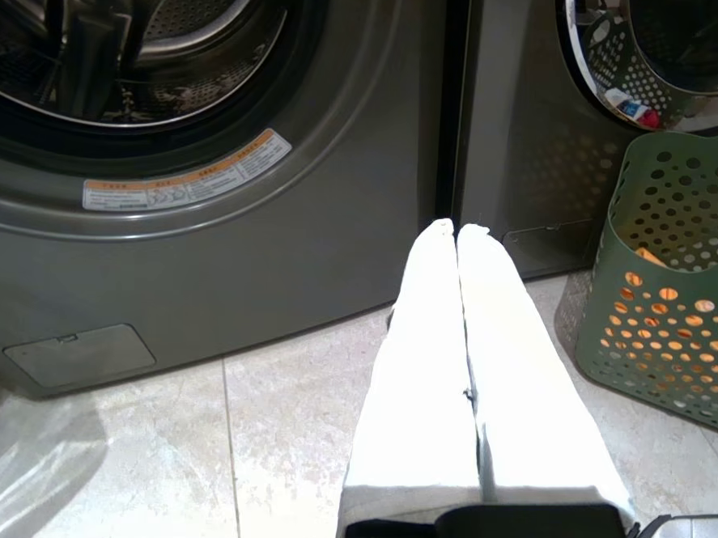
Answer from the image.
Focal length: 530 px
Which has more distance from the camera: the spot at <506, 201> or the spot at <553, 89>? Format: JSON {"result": "spot at <506, 201>"}
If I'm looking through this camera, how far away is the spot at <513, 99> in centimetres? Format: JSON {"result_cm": 63.2}
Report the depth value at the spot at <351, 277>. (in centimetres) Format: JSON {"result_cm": 82.3}
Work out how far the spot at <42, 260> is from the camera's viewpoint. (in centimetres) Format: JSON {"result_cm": 63.7}
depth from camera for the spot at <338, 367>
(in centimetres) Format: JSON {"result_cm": 85.3}
